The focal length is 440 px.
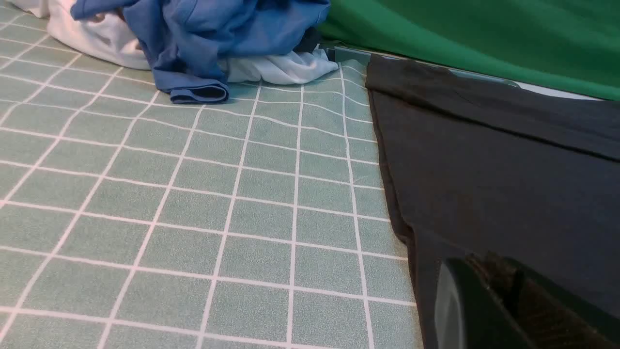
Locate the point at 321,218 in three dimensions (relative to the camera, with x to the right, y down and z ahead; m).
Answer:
(0.009, 0.032, 0.358)

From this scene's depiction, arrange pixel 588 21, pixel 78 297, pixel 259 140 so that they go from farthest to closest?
1. pixel 588 21
2. pixel 259 140
3. pixel 78 297

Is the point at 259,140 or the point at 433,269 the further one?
the point at 259,140

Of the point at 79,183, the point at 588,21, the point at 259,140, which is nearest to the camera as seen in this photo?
the point at 79,183

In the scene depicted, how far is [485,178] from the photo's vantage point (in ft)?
1.44

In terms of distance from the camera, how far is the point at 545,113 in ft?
1.93

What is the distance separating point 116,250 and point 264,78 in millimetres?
304

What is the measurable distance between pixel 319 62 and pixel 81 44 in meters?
0.28

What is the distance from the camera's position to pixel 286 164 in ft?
1.36

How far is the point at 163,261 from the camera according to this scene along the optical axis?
29.9cm

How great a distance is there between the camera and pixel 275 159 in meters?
0.42

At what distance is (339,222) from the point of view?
356 mm

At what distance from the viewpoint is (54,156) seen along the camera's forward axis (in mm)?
371

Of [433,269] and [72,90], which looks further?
[72,90]

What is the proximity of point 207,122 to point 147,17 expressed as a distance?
0.12 metres

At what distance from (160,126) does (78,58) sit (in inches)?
6.38

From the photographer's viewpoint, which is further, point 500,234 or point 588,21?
point 588,21

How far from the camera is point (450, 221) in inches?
14.76

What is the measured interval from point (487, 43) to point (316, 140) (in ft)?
1.15

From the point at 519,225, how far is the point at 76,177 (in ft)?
1.23

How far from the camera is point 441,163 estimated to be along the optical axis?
1.484ft

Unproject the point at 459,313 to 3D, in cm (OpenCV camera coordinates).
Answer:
(3.2, 2.9, 9.5)

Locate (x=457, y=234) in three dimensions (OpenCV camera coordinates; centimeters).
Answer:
(12.2, 4.5, 36.3)
